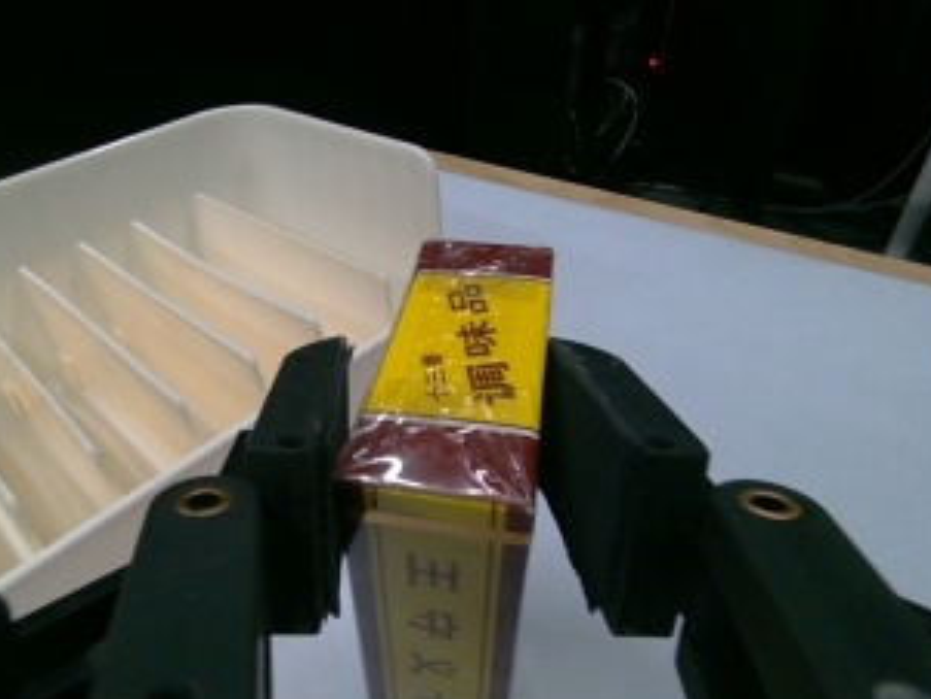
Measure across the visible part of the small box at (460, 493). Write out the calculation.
Actual size ≈ 2.1 cm
Opposite edges: (349, 485), (534, 499)
Size in pixels = √((534 - 349)² + (499 - 485)²) = 186 px
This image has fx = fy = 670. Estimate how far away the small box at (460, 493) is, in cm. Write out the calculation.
Distance = focal length × actual size / size in pixels = 670 × 2.1 / 186 = 7.6 cm
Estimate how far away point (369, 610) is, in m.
0.091
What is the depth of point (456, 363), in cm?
9.4
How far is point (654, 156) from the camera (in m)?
1.767
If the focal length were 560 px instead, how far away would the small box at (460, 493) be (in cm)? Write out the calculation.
Distance = focal length × actual size / size in pixels = 560 × 2.1 / 186 = 6.3 cm
